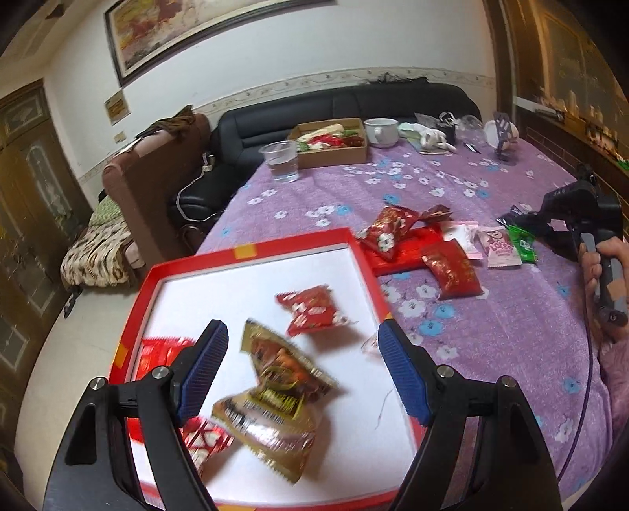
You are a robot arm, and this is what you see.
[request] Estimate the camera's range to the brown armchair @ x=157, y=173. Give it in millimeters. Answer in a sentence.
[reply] From the viewpoint of this photo, the brown armchair @ x=157, y=173 is 1111 millimeters away.
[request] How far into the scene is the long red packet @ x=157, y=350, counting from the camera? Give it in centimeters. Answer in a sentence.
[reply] Relative to the camera, the long red packet @ x=157, y=350 sits at a depth of 19.0 centimeters.
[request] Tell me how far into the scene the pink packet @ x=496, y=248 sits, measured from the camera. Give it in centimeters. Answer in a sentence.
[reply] The pink packet @ x=496, y=248 lies at roughly 21.5 centimeters from the camera.
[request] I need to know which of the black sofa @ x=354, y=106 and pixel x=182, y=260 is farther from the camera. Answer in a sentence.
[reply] In this photo, of the black sofa @ x=354, y=106 and pixel x=182, y=260, the more distant one is the black sofa @ x=354, y=106.
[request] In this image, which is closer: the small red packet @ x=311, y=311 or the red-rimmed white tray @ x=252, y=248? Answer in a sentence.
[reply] Of the small red packet @ x=311, y=311 and the red-rimmed white tray @ x=252, y=248, nearest the camera position is the small red packet.
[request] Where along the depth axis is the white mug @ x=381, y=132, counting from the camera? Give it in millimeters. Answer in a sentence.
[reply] Along the camera's viewing axis, the white mug @ x=381, y=132 is 496 millimeters out.
